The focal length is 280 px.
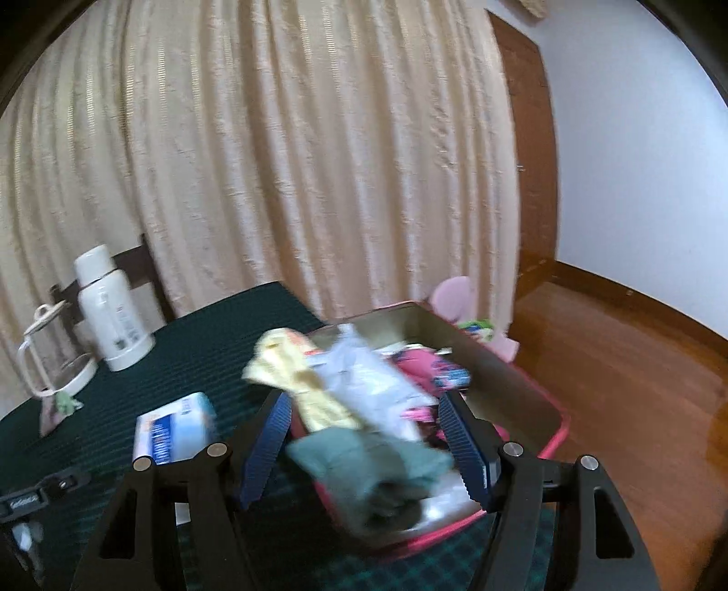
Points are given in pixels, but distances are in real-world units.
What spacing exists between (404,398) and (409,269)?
2.785ft

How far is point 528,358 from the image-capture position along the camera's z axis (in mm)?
1338

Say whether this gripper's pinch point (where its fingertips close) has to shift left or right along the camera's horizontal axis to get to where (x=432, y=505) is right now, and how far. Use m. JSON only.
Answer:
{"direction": "right", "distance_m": 0.038}

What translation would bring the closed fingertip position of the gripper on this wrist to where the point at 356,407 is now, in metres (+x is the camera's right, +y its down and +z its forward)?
(-0.007, 0.023, 0.059)

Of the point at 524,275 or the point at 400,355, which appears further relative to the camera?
the point at 524,275

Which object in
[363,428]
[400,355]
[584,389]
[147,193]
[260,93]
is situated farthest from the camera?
[584,389]

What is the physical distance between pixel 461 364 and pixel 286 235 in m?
0.613

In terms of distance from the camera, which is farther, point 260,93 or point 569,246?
point 569,246

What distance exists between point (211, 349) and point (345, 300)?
51.3 cm

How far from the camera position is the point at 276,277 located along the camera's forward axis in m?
0.762

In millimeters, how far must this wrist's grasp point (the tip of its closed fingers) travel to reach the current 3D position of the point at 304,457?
69

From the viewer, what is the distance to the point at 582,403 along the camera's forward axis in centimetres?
100.3

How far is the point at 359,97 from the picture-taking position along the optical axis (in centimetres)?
65.0

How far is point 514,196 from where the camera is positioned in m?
1.072

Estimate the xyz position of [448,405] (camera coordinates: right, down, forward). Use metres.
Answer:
(0.032, 0.033, 0.101)

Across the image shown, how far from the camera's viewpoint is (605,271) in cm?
159.7

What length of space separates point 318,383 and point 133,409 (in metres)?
0.340

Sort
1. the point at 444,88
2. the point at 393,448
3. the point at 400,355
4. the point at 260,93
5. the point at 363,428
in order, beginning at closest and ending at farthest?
the point at 393,448 → the point at 363,428 → the point at 400,355 → the point at 260,93 → the point at 444,88

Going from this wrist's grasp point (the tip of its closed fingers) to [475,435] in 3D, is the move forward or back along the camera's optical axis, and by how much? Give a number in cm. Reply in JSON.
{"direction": "back", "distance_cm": 4.9}

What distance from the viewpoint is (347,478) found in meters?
0.135

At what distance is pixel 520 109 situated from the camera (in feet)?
3.881

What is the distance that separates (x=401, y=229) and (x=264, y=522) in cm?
90.1

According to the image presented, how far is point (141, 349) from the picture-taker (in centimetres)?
43.1

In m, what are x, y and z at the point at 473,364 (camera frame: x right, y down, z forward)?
(0.106, 0.043, 0.259)

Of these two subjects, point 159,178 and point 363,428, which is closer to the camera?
point 363,428

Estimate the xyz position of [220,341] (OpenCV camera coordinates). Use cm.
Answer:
(-25.2, 3.6, 44.0)

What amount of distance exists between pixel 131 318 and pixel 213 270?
1.106ft
